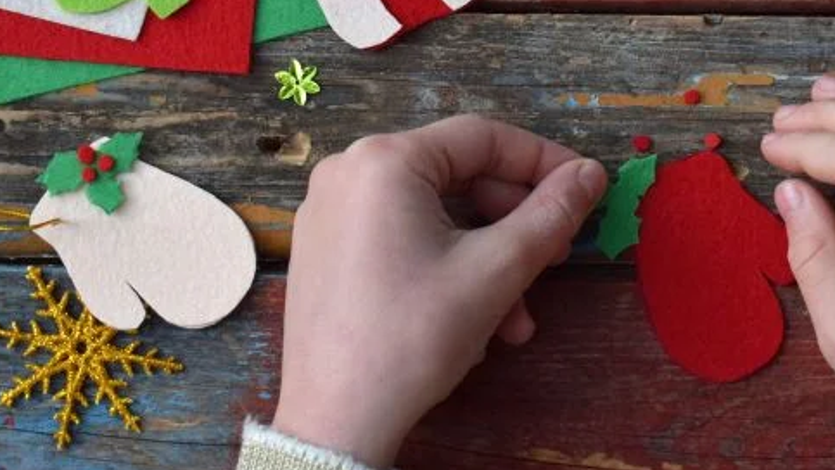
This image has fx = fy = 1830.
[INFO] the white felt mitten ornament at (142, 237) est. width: 6cm
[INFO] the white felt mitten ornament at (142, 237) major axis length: 8cm
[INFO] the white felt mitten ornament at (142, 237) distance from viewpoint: 66cm
